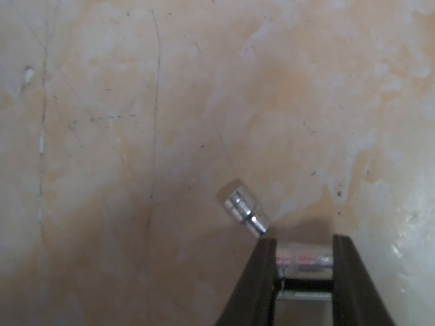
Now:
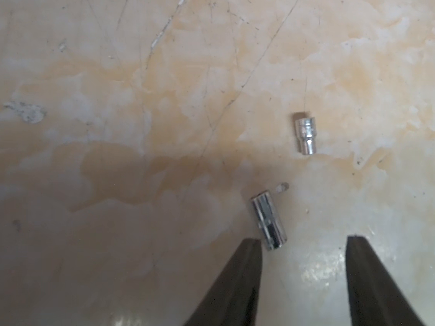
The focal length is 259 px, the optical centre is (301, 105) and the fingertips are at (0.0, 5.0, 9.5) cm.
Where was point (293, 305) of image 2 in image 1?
out of view
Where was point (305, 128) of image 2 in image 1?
[237, 207]
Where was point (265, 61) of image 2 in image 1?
[160, 147]
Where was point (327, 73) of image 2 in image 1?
[241, 105]
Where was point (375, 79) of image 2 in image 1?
[305, 67]
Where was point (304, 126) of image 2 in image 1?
[235, 206]
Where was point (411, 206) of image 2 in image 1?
out of view
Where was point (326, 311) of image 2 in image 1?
out of view
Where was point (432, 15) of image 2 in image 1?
out of view
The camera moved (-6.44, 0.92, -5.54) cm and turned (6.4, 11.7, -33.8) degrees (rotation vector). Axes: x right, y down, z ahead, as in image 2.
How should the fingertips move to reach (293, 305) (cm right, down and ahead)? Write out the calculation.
Match in image 1: out of view, so can't triangulate
Depth ~ 13.2 cm
Right of the camera ~ -0.4 cm
Down from the camera ~ 9.6 cm
Offset = (right, down, depth) - fingertips = (-0.4, 9.6, 13.2) - (0.0, 5.0, 9.5) = (-0.4, 4.6, 3.7) cm
Would closing now pinch that exact spot? no
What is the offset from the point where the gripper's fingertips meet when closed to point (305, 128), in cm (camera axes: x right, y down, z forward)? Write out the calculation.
Match in image 1: (237, 207)
Lens distortion: small
Without the rotation = (237, 207) rotated by (-6.4, -11.7, 33.8) degrees = (112, 174)
Parallax in x = 112 - 305 = -193 px
Pixels from centre = 112 - 301 = -189 px
Depth = (focal length * move right - pixels from centre * move ahead) / parallax = (259 * (-6.44) - (-189) * (-5.54)) / (-193) = (-1667.96 - 1047.06) / (-193) = -2715.02 / (-193) = 14.1 cm
Right of the camera = (x - centre x) * depth / focal length = (305 - 301) * 14.1 / 259 = 0.2 cm
Down from the camera = (y - centre y) * depth / focal length = (128 - 105) * 14.1 / 259 = 1.3 cm
Offset = (right, down, depth) - fingertips = (0.2, 1.3, 14.1) - (0.0, 5.0, 9.5) = (0.2, -3.7, 4.6) cm
Would closing now pinch that exact spot? no
